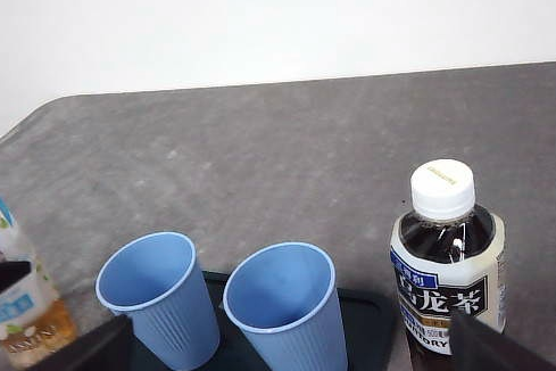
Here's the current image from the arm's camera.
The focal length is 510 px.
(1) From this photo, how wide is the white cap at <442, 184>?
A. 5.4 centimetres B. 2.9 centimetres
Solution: B. 2.9 centimetres
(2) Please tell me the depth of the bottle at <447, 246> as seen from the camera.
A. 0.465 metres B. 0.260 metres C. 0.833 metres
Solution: B. 0.260 metres
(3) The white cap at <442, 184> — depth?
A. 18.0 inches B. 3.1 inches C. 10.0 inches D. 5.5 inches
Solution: C. 10.0 inches
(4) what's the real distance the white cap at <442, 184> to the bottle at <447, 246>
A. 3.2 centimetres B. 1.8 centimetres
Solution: A. 3.2 centimetres
